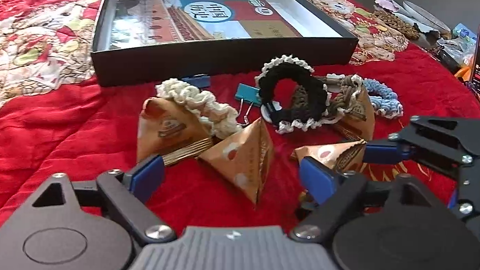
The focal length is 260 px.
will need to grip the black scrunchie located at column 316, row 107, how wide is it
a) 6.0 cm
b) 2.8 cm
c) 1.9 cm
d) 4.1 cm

a

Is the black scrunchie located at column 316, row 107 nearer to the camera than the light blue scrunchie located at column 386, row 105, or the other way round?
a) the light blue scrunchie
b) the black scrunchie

b

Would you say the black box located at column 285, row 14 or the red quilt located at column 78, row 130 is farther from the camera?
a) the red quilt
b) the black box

b

